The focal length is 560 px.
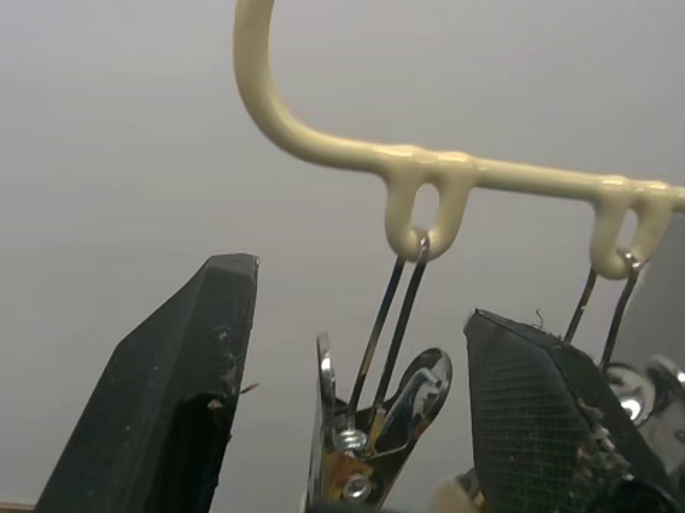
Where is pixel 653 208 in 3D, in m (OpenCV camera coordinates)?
(0.105, -0.016, 0.191)

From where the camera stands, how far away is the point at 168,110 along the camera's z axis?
60.9 centimetres

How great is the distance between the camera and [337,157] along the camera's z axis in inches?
6.57

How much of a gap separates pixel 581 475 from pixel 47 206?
66.7 centimetres

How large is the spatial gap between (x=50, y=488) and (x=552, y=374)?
6.5cm

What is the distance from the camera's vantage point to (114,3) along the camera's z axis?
0.558 meters

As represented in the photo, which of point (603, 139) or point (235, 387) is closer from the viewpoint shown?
point (235, 387)

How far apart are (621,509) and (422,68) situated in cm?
62.1

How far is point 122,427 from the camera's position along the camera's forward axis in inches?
2.40

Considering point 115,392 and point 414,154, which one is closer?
point 115,392

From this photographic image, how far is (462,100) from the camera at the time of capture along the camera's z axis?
25.29 inches

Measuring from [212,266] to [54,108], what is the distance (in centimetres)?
59.9

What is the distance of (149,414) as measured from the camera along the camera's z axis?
61mm

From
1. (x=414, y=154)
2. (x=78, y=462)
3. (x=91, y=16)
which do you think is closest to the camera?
(x=78, y=462)

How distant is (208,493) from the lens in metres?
0.065

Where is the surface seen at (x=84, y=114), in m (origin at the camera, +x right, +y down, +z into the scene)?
(-0.279, -0.154, 0.597)

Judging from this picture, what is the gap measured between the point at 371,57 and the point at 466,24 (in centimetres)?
11.4

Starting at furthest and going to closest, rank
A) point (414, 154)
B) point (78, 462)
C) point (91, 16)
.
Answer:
point (91, 16), point (414, 154), point (78, 462)

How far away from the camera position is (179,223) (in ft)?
2.123

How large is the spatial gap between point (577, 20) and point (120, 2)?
0.500 meters

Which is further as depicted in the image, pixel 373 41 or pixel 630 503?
pixel 373 41

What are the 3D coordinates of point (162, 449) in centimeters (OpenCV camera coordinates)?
(-2.0, 2.1, 5.9)

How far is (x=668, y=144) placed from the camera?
69.9cm
